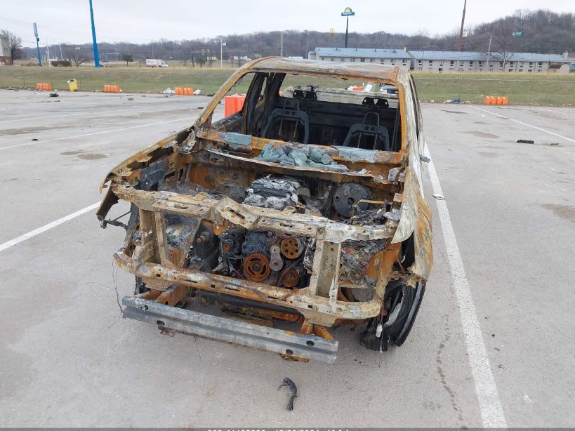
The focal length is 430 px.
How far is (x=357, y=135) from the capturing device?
4.94 meters

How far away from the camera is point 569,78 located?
39.0 metres

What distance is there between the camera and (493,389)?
287 centimetres

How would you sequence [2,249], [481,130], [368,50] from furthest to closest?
1. [368,50]
2. [481,130]
3. [2,249]

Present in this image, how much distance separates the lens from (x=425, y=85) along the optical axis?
35186mm

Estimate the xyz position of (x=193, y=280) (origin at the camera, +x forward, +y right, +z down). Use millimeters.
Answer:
(2787, -606, 418)

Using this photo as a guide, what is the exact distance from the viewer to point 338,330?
3.41m

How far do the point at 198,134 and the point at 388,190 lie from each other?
6.11ft

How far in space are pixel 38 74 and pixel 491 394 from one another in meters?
45.7

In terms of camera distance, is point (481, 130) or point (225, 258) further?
point (481, 130)

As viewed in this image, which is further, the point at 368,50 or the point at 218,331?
the point at 368,50

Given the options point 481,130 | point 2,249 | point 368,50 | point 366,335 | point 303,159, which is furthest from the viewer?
point 368,50

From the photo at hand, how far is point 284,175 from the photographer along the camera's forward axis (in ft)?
13.2

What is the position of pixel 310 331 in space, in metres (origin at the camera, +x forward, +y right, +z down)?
(2.68, 0.14, 0.72)

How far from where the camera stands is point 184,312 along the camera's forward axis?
269 centimetres

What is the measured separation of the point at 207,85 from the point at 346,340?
33557 mm

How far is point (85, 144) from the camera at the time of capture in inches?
408

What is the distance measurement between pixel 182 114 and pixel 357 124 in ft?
45.5

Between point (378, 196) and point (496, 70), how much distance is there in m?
88.0

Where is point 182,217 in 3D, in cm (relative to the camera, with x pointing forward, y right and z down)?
(341, -83, 2)

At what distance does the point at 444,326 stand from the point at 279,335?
1.67m

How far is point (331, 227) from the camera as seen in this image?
2.48 metres

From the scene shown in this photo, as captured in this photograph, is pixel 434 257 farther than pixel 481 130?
No
